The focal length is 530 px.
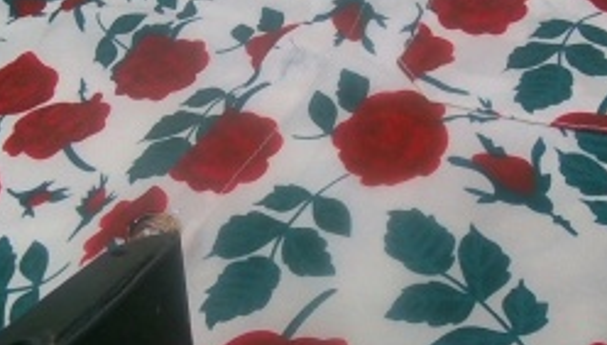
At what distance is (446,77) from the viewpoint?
15.6 cm

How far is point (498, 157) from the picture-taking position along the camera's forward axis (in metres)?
0.13

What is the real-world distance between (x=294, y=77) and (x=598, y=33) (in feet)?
0.30

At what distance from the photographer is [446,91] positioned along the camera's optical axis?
15.2cm

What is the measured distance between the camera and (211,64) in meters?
0.19

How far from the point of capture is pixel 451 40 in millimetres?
167

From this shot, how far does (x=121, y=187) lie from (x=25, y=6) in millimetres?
122

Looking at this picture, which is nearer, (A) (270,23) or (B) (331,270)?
(B) (331,270)

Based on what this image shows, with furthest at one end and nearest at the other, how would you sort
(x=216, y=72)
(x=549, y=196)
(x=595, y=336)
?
(x=216, y=72) > (x=549, y=196) > (x=595, y=336)

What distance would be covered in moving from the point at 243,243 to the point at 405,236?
0.132ft

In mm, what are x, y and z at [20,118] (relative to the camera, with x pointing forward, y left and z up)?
(189, 91, 17)

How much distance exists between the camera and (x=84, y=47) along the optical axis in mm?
209

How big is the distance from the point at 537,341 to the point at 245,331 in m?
0.06

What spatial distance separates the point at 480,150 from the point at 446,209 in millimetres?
21

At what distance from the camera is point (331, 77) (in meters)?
0.17

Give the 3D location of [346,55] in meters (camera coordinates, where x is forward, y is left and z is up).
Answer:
(0.173, -0.014, 0.037)

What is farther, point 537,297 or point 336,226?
point 336,226

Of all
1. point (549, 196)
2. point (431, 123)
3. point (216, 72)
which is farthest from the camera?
point (216, 72)

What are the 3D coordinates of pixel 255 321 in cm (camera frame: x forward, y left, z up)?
(11.9, 1.0, -3.4)

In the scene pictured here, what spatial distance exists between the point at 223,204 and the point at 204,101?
44mm

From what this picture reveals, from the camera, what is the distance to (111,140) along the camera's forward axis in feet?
0.57

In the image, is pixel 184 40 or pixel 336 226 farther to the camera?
pixel 184 40

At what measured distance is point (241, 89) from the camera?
17.5 cm
